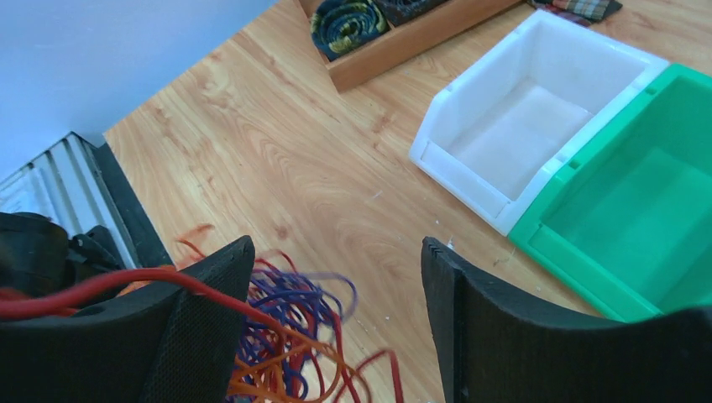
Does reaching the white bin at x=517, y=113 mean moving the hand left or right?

Going by the photo, right.

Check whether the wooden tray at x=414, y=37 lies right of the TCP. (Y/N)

Y.

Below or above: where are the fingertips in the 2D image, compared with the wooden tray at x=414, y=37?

In the 2D image, the fingertips are below the wooden tray at x=414, y=37.

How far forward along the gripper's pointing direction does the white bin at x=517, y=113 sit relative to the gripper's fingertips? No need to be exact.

0.24m in the pointing direction.

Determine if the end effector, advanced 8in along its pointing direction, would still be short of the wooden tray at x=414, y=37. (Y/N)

Y.

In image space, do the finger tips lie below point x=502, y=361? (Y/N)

N.

